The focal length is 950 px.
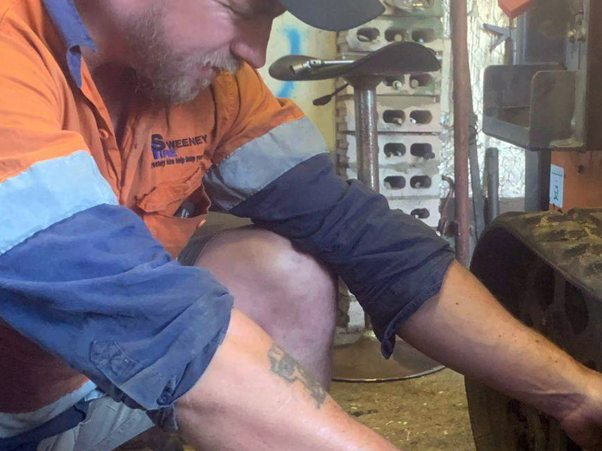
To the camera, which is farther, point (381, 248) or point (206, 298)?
point (381, 248)

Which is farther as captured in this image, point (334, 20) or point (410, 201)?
point (410, 201)

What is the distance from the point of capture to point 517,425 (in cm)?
201

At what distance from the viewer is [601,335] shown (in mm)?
1610

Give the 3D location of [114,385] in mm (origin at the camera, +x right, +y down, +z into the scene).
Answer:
(-194, 168, 1041)

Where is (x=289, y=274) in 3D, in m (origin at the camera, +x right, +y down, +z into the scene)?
(-0.02, 0.08, 1.59)

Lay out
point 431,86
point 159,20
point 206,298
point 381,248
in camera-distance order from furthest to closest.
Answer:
point 431,86
point 381,248
point 159,20
point 206,298

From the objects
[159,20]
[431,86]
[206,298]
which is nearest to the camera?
[206,298]

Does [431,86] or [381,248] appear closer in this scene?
[381,248]

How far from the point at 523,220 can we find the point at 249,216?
0.50 m

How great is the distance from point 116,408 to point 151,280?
2.14 feet

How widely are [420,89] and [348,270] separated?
2.40m

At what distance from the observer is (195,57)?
4.39 feet

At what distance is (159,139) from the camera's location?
5.09 feet

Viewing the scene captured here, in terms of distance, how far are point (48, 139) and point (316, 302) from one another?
2.19 ft

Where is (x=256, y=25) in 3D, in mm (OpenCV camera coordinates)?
(-60, -275, 1322)

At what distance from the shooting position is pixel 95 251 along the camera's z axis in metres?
1.02

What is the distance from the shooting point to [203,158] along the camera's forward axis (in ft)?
5.38

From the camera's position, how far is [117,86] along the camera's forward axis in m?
1.51

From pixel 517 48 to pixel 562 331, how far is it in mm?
605

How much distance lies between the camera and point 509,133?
74.3 inches

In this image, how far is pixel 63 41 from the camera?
1300 mm

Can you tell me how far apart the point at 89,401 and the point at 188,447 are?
1.02 meters
